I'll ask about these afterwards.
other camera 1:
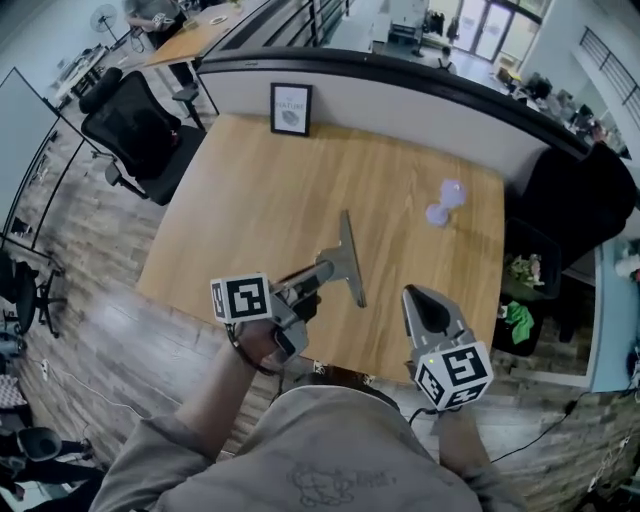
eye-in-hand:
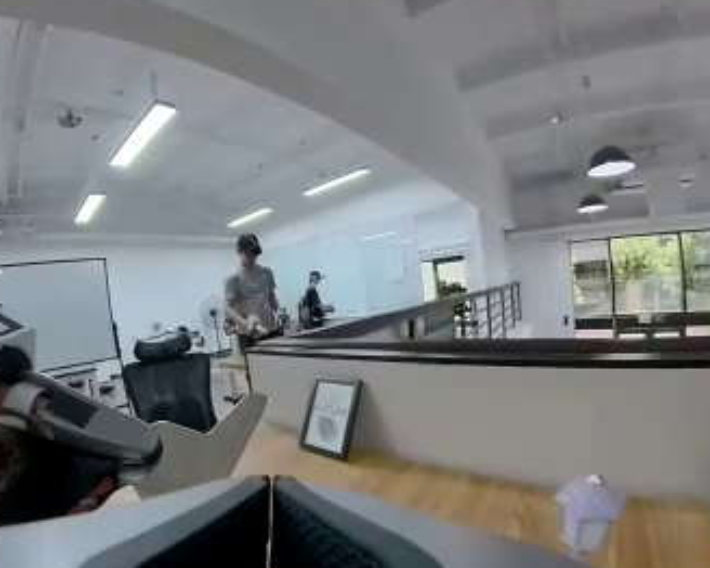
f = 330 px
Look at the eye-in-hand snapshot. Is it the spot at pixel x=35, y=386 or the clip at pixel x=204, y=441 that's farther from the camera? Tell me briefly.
The clip at pixel x=204, y=441 is the more distant one.

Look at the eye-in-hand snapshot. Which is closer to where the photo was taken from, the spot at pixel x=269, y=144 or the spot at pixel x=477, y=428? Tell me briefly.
Closer: the spot at pixel x=477, y=428

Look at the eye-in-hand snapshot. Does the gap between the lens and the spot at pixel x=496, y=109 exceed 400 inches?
no

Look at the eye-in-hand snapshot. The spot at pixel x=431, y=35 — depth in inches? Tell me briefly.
I'd say 119.2 inches.

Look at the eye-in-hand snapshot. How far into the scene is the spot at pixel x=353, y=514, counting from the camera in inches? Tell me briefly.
Roughly 3.0 inches.

